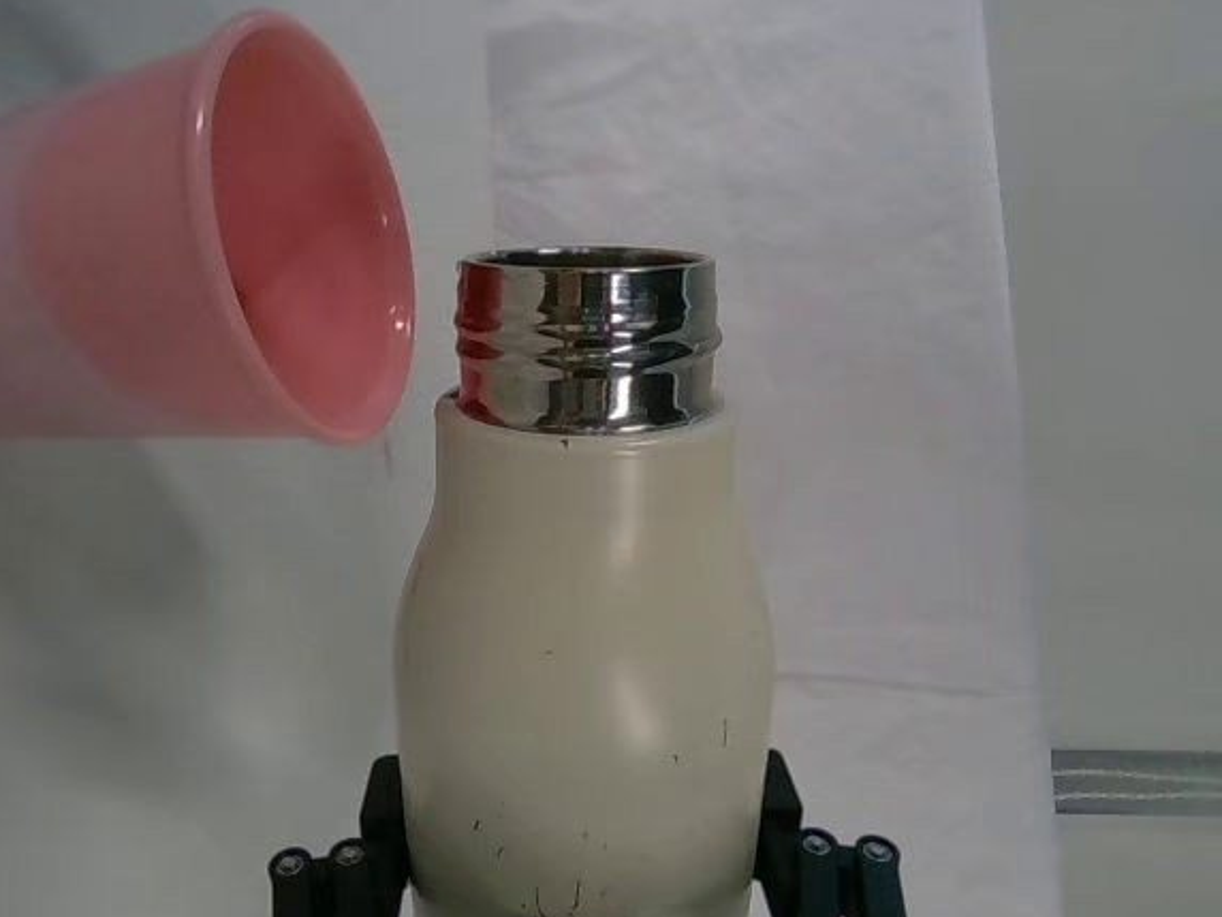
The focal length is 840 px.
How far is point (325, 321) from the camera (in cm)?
16.7
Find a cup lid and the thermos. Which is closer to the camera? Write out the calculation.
Cup lid: at (176, 238), depth ~ 10.8 cm
Thermos: at (582, 708), depth ~ 12.9 cm
Comparison: 10.8 < 12.9
Closer to the camera: cup lid
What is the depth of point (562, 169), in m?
0.577
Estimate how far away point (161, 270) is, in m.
0.111
